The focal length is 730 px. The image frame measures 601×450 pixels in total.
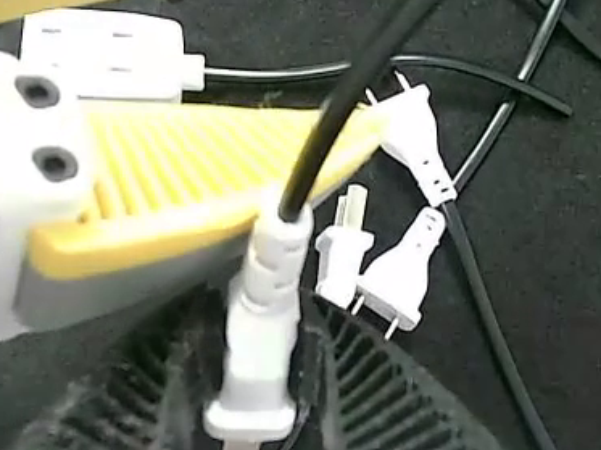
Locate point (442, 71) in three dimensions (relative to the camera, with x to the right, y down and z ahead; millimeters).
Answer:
(49, -53, 254)

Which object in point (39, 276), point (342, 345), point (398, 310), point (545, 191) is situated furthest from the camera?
point (545, 191)

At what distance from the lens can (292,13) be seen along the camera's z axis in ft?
0.838

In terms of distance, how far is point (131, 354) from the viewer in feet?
0.359

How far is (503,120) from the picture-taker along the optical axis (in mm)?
248

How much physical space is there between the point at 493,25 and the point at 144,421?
209mm

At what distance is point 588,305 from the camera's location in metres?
0.238

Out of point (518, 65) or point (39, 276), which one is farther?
point (518, 65)

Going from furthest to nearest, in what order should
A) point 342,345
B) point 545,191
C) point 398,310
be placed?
point 545,191 > point 398,310 > point 342,345

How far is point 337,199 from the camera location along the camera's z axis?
0.783 ft

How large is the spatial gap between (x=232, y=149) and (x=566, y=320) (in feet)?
0.548

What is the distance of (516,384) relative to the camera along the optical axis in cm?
22.8

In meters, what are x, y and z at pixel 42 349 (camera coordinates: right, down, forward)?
(-0.078, 0.038, 0.224)

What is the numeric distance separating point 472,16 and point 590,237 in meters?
0.087

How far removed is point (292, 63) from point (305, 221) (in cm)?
15.8

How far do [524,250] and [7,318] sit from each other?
0.181m

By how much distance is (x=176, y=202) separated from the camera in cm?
9.6

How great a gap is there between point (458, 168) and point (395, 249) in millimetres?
39

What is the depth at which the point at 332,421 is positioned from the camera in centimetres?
9.9

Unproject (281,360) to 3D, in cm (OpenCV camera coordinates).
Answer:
(-0.3, 2.2, 11.9)

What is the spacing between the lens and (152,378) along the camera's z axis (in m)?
0.104

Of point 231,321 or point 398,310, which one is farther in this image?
point 398,310
